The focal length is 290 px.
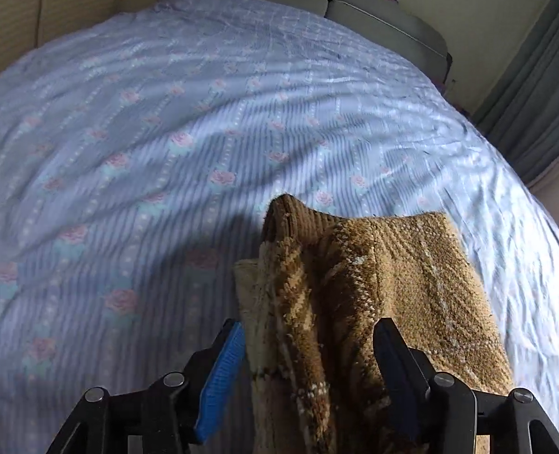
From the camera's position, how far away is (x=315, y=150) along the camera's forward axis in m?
0.336

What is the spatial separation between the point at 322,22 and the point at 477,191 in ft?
3.927

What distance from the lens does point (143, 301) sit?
6.77 inches

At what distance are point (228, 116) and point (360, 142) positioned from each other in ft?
0.639

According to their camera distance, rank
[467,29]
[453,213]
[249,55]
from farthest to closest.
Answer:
[467,29] > [249,55] > [453,213]

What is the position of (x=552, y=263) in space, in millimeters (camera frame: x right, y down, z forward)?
(666, 76, 461)

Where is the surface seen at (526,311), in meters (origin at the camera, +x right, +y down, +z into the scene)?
(0.377, 0.126, 0.306)

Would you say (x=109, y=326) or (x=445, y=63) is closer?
(x=109, y=326)

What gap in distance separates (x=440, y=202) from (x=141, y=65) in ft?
1.732

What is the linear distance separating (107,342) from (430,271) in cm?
21.6

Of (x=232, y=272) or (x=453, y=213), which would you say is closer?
(x=232, y=272)

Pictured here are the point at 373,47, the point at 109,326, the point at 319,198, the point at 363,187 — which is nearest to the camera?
the point at 109,326

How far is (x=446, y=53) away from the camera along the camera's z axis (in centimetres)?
147.7

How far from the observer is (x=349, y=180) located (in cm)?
32.6

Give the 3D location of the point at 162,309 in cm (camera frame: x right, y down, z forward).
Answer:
(-7.8, 5.3, 17.4)

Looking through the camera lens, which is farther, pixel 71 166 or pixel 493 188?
pixel 493 188

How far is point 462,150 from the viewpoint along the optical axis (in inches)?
25.61

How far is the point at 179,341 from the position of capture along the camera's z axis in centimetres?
16.4

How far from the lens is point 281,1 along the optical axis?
1.220 meters

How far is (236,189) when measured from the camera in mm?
255

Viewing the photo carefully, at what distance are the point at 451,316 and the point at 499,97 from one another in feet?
8.215

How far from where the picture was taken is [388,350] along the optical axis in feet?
0.284

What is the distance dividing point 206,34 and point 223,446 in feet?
2.692
